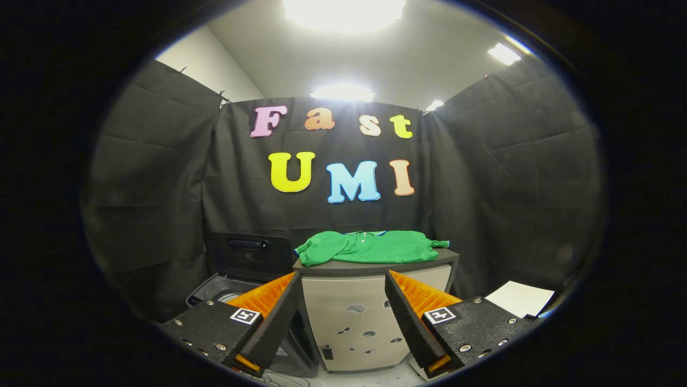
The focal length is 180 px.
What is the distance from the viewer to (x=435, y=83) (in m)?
2.04

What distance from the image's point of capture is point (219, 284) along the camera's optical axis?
0.48 m

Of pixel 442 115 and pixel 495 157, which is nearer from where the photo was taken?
pixel 495 157

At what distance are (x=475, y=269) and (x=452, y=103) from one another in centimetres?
130.1

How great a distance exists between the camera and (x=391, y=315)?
35.8cm

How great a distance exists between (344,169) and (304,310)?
39.29 inches

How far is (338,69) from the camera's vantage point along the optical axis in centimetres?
192.3

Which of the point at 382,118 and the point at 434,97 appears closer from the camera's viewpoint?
the point at 382,118

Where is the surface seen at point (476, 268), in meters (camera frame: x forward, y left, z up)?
(0.756, -0.755, -0.457)

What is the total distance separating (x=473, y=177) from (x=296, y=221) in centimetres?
114.9

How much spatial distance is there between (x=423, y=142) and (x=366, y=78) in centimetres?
195.9

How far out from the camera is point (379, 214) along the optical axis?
3.769 ft

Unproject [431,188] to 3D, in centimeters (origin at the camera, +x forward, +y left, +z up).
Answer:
(117.4, -59.8, 10.2)

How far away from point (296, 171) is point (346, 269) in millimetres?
947

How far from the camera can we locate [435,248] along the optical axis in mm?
432

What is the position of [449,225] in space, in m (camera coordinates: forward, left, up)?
(0.994, -0.651, -0.183)

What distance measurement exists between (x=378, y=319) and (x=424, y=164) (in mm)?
1175

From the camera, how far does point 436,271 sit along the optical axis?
34.3cm

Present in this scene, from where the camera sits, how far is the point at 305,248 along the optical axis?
0.41 meters

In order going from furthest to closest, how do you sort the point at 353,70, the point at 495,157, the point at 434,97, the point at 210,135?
the point at 434,97 → the point at 353,70 → the point at 210,135 → the point at 495,157

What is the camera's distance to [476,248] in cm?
78.7

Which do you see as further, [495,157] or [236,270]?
[495,157]

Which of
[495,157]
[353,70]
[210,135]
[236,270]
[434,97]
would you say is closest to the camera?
[236,270]
